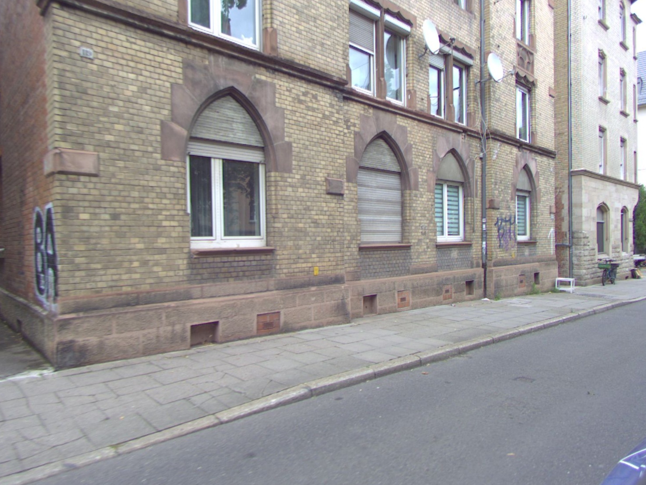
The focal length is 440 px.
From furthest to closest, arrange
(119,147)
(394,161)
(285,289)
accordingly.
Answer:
(394,161), (285,289), (119,147)

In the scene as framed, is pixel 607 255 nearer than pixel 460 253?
No

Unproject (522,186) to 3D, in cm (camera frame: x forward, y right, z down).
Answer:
(1530, 660, -180)

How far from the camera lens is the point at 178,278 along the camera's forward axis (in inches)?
245

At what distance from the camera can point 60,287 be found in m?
5.11

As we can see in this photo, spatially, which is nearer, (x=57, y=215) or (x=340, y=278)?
(x=57, y=215)

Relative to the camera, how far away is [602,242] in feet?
69.9

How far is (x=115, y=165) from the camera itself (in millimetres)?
5599

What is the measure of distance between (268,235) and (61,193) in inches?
134

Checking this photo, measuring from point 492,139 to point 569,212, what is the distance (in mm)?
8511

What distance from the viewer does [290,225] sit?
7.76m

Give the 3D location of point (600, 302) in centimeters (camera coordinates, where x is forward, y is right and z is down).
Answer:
(1287, 764, 160)

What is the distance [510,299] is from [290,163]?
8548 millimetres

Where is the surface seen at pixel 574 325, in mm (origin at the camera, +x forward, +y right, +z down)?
(9675, 5234, 1671)

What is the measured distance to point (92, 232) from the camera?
17.6 ft

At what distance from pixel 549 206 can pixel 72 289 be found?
16.0 metres

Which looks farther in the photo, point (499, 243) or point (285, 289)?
point (499, 243)

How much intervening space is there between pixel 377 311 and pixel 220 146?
16.6ft

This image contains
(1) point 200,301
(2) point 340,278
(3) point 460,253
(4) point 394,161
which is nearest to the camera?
(1) point 200,301

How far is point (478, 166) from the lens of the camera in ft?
43.7

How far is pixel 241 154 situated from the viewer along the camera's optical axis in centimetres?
725

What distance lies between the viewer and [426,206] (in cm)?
1141

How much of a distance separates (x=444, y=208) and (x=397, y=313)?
3966mm
